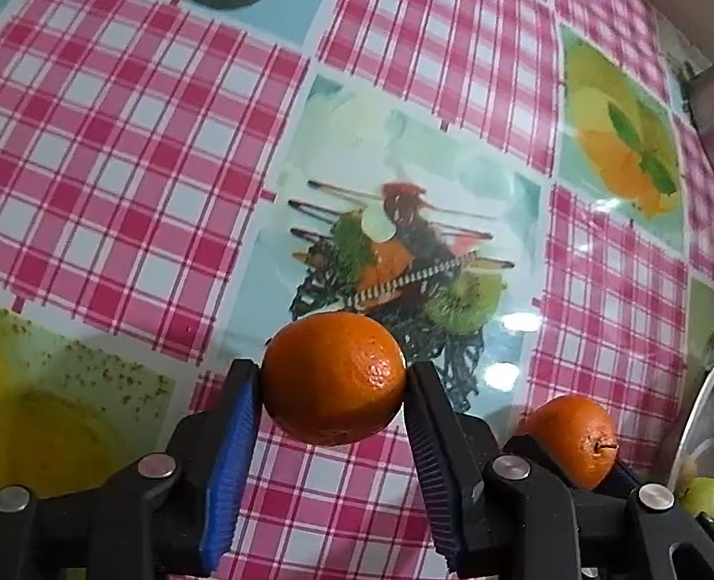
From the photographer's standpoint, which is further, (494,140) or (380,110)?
(494,140)

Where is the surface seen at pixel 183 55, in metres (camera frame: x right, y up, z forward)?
(-0.065, 0.087, 0.162)

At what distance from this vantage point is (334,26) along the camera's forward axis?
0.621 feet

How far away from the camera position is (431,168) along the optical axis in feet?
0.640

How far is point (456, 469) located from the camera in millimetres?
83

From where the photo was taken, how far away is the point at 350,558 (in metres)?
0.155

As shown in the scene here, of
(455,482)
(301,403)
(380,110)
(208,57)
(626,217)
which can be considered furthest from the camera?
(626,217)

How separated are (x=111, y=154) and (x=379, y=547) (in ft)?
0.540

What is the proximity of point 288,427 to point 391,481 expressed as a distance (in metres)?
0.067

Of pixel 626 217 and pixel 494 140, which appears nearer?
pixel 494 140

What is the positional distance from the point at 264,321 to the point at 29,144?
10.2 centimetres

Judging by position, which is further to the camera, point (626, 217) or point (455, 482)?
point (626, 217)

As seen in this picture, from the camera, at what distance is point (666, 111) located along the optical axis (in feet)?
0.951

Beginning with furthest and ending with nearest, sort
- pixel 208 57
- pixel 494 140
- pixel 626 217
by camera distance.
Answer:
1. pixel 626 217
2. pixel 494 140
3. pixel 208 57

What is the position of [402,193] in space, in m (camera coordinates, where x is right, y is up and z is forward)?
(0.018, 0.037, 0.187)

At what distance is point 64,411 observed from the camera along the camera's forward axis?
0.425ft

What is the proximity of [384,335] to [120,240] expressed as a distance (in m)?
0.090

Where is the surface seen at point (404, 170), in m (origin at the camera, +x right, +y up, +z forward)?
(0.019, 0.047, 0.190)

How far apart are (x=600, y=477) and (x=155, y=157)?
198mm

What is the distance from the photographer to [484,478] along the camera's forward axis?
3.16 inches

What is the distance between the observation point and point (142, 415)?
0.456 ft

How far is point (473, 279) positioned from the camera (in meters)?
0.193

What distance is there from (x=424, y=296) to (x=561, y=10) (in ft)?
0.725
